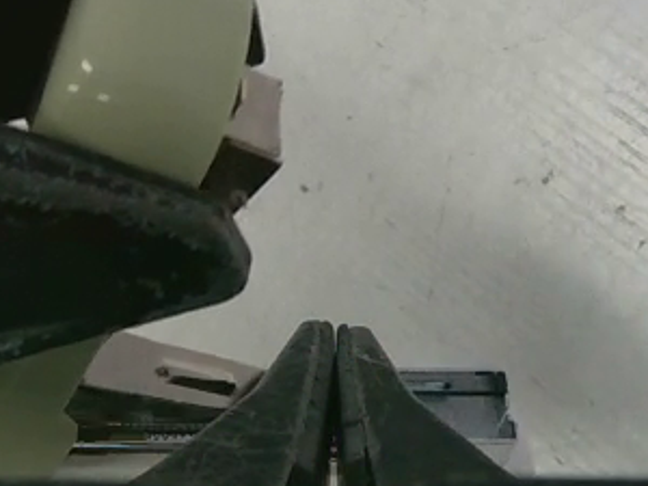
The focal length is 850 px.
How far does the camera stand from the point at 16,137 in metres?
0.076

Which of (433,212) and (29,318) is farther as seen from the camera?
(433,212)

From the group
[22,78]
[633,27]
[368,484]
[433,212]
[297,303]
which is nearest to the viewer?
[368,484]

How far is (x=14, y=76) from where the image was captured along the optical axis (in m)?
0.110

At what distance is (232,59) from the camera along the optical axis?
81mm

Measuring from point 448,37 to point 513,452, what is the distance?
131 mm

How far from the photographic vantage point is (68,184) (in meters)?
0.076

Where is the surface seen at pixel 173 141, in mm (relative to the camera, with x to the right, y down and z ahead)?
(-14, -10, 80)

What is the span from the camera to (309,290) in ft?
0.945

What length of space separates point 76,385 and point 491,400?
16.0 cm

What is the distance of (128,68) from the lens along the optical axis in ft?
0.255

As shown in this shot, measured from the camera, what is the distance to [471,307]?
257 millimetres

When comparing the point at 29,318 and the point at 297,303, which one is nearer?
the point at 29,318

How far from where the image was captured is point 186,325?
0.314 metres

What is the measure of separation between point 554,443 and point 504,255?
2.21 inches

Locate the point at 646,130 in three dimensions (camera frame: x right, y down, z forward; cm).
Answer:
(9.1, -3.2, 23.7)

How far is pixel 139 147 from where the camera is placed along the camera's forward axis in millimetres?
80

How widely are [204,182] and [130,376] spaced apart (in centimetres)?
5.5

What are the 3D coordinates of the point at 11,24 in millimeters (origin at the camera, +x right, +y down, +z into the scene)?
(-38, -27, 104)

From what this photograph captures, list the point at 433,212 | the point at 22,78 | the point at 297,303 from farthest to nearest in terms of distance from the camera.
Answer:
the point at 297,303 > the point at 433,212 > the point at 22,78

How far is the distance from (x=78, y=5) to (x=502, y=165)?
194 millimetres

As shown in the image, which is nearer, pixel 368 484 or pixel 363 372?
pixel 368 484
